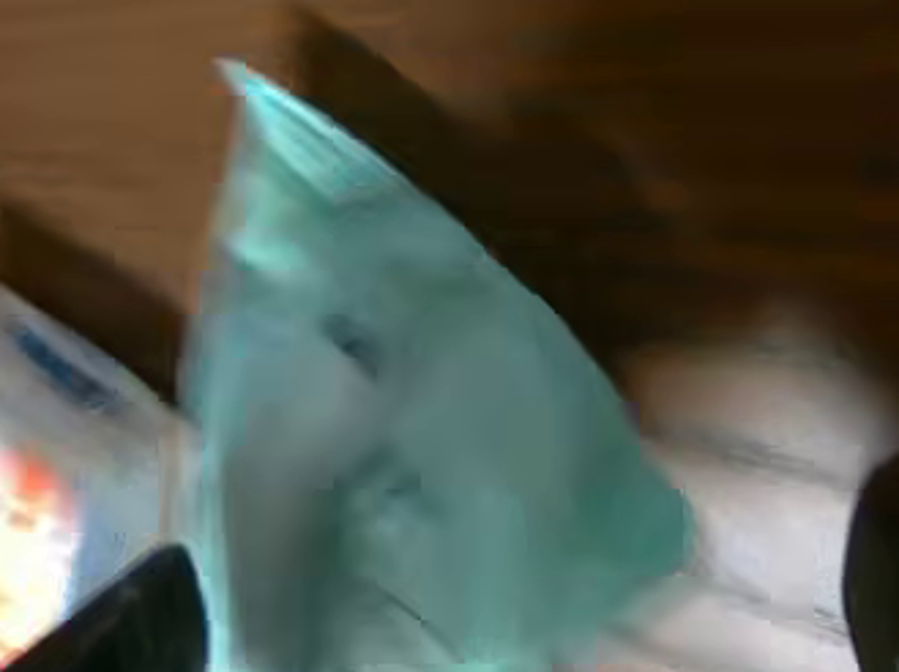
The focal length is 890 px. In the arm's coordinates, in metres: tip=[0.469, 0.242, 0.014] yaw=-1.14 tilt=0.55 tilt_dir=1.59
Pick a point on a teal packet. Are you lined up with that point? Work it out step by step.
Teal packet: at (400, 446)
Going straight down, the gripper lands at: (498, 603)
Error right in the image ≈ -0.003 m
Error up in the image ≈ 0.021 m
Image right, in the arm's axes = (cos(yaw), sin(yaw)) = (cos(-1.14), sin(-1.14)) = (0.418, -0.909)
Image up, in the arm's axes = (-sin(yaw), cos(yaw)) = (0.909, 0.418)
Move = error right · image right + error up · image up = -0.003 · (0.418, -0.909) + 0.021 · (0.909, 0.418) = (0.018, 0.012) m
Goal = tip + move = (0.469, 0.242) + (0.018, 0.012) = (0.487, 0.254) m
Distance to move = √(0.018² + 0.012²) = 0.022 m
Lined up (within 0.02 m)? 0.022 ≥ 0.02, so no
